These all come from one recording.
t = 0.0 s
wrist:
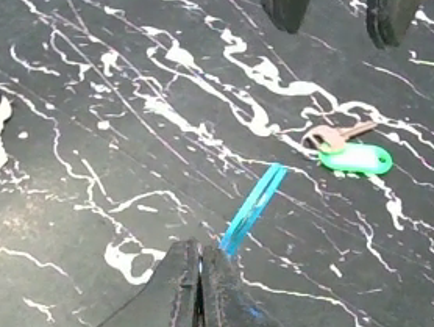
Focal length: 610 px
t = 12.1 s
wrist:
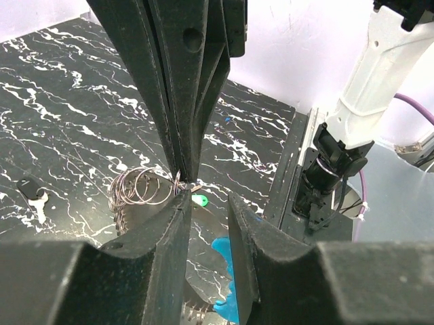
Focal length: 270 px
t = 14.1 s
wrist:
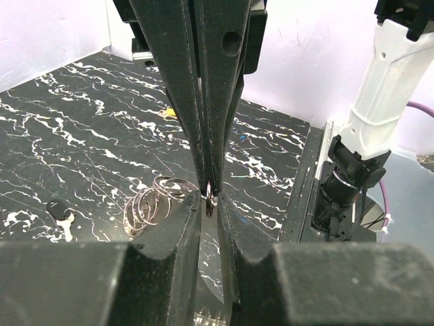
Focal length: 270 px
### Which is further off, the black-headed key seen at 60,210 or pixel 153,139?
Pixel 153,139

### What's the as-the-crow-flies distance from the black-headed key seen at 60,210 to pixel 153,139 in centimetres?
Approximately 23.6cm

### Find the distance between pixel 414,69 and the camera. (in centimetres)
Approximately 31.1cm

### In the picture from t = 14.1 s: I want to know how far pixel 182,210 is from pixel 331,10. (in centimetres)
Approximately 66.2cm

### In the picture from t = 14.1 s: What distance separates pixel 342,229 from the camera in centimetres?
Approximately 47.4cm

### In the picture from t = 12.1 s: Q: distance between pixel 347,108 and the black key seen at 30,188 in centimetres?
Approximately 47.9cm

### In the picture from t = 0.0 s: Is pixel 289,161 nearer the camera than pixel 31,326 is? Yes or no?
No

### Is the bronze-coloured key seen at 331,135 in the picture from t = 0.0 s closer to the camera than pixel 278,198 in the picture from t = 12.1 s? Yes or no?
Yes

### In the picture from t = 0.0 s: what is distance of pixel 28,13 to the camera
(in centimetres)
Approximately 42.7cm

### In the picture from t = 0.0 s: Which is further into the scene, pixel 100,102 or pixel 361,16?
Pixel 361,16

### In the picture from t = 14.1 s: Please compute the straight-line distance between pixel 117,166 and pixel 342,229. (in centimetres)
Approximately 43.4cm

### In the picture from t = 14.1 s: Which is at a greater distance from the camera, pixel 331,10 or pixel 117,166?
Pixel 331,10

